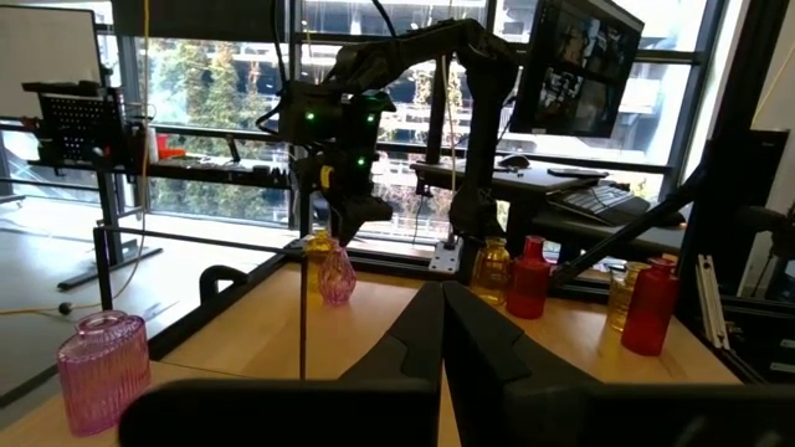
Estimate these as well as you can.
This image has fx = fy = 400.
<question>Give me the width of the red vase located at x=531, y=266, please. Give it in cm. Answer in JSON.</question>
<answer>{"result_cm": 5.6}</answer>
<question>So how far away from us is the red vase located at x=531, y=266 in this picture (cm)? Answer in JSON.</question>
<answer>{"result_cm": 63.4}</answer>
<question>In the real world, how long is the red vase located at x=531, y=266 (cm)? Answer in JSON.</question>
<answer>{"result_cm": 13.2}</answer>
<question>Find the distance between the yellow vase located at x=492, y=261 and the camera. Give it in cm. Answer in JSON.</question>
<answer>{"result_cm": 67.8}</answer>
